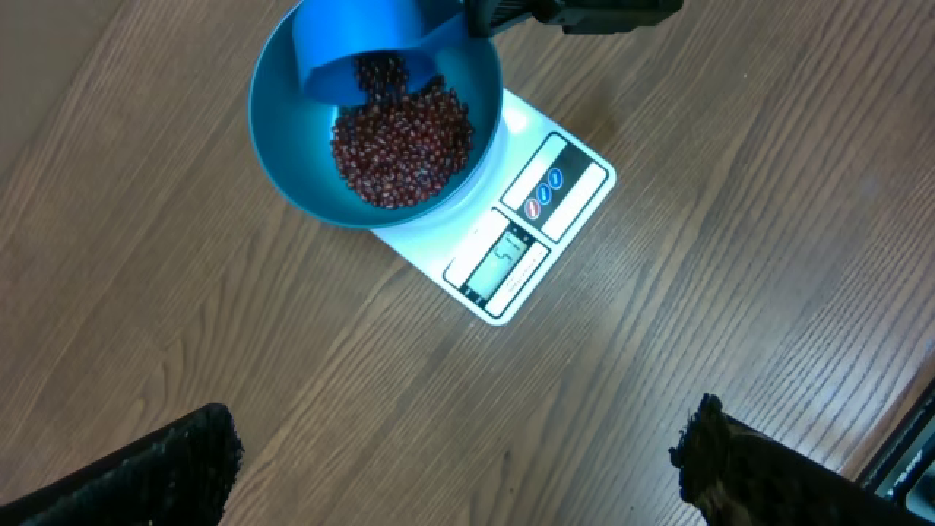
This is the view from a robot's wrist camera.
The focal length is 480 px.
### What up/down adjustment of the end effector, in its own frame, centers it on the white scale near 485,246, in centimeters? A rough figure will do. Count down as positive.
8

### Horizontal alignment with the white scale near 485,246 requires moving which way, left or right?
right

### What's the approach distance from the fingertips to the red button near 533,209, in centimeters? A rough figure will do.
27

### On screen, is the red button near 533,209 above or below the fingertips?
above

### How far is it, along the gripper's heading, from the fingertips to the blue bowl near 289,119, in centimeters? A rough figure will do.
28

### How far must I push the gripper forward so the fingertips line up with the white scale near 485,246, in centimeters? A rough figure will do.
26

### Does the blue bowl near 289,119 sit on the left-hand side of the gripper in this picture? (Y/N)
Y

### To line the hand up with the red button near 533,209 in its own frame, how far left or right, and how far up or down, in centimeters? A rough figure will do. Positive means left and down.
(-5, 5)

